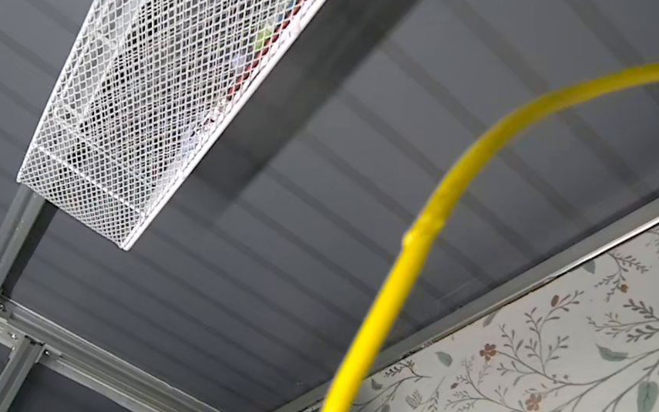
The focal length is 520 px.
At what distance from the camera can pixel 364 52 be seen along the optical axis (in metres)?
0.448

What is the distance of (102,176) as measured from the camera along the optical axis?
1.257 feet

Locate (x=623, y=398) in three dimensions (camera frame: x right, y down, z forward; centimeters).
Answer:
(21.9, 13.8, 41.3)

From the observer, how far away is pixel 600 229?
547mm

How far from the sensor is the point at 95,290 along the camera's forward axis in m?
0.698

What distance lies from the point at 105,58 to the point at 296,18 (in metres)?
0.129

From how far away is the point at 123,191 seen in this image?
391mm

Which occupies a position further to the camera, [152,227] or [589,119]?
[152,227]

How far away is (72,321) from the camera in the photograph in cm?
75.4

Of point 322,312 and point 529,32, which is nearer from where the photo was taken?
point 529,32

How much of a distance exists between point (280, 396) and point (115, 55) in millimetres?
624

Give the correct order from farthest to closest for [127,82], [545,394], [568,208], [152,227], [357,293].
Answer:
[357,293] > [152,227] > [568,208] > [545,394] > [127,82]

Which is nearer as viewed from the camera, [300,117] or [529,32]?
[529,32]

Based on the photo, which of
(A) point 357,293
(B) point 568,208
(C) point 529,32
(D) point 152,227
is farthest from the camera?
(A) point 357,293

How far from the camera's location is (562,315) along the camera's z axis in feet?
1.621

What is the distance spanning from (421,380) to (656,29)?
0.378 metres

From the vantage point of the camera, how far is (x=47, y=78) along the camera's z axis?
487mm

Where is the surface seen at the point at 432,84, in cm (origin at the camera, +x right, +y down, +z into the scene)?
(8.4, -9.6, 46.2)

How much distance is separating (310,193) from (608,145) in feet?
0.900

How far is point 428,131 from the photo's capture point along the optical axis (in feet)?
1.614

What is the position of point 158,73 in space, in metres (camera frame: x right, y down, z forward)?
(-0.114, -0.080, 0.333)

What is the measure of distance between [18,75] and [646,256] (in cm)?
59.3

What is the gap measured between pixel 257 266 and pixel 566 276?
0.334 meters
